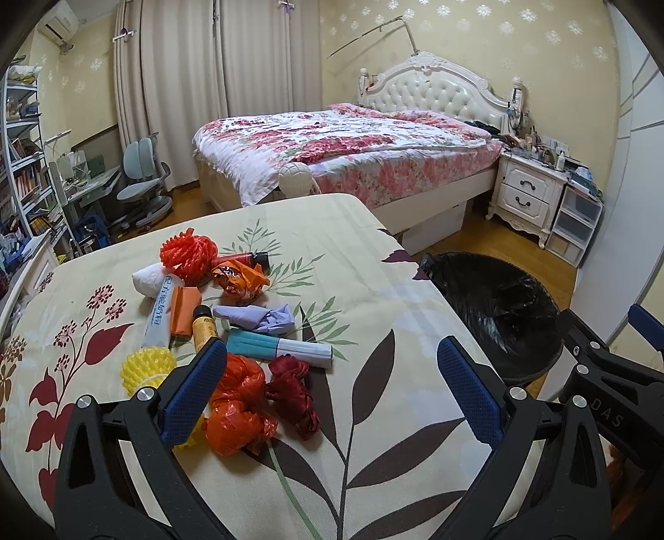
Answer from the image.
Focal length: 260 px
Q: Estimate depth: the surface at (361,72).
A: ~241 centimeters
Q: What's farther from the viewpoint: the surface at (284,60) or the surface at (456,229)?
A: The surface at (284,60)
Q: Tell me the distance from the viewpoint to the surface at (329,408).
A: ~17 centimeters
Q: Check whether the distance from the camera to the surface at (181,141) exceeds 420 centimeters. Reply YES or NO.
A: NO
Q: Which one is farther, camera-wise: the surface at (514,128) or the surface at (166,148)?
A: The surface at (166,148)
